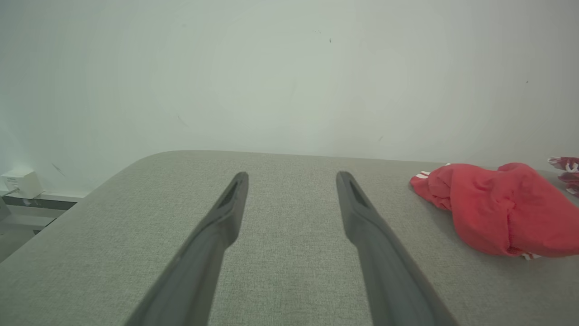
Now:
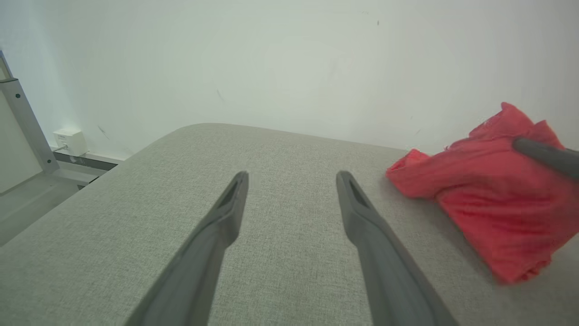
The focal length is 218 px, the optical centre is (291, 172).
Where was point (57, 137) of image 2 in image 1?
[6, 180]
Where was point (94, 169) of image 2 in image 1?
[51, 210]
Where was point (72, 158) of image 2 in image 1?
[26, 201]
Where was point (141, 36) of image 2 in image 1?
[92, 68]
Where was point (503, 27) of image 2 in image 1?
[440, 37]
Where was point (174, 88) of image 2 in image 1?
[132, 118]
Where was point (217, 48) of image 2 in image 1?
[173, 75]
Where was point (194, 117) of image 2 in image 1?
[156, 145]
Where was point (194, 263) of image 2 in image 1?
on the gripper
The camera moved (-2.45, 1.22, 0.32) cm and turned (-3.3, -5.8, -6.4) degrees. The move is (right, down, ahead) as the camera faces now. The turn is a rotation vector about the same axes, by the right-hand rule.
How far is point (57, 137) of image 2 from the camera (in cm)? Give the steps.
Match in image 1: (6, 180)
Lens distortion: too large to triangulate
Estimated depth ≈ 70.9 cm
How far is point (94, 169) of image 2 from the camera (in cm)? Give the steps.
Match in image 1: (51, 210)
Lens distortion: too large to triangulate
Estimated depth ≈ 77.0 cm
